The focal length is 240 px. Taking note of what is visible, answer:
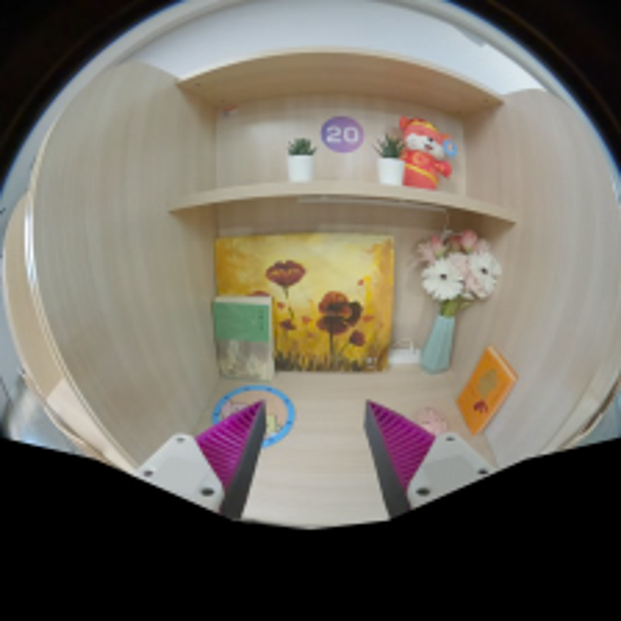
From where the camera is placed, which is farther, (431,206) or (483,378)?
(431,206)

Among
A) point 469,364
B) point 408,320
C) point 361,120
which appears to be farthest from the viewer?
point 408,320

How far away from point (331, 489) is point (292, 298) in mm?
487

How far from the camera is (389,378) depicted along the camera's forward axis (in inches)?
26.48

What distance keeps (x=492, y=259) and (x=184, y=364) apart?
2.581 feet

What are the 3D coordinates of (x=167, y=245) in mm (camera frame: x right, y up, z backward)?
(-292, 131, -419)

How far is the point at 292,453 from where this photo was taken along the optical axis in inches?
18.41

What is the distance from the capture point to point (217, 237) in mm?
657

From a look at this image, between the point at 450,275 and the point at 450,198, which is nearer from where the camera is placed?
the point at 450,198

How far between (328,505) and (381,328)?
1.563 ft

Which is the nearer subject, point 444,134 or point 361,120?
point 444,134

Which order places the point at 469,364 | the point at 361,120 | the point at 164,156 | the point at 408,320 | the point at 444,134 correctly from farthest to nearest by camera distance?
the point at 408,320
the point at 469,364
the point at 361,120
the point at 444,134
the point at 164,156

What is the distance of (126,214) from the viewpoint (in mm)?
281

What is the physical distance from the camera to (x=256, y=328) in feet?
2.12

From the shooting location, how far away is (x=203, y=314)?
1.973ft

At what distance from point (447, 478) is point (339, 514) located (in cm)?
41.5

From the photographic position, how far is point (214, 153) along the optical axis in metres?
0.55

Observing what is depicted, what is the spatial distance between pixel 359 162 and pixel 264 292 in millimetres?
444

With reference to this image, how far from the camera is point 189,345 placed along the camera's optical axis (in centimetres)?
52.9

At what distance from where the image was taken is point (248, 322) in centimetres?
64.4

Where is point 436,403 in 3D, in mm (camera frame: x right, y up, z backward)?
(345, -257, -566)

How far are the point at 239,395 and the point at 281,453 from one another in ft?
0.74

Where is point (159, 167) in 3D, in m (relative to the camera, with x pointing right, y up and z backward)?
(-0.293, 0.274, -0.335)
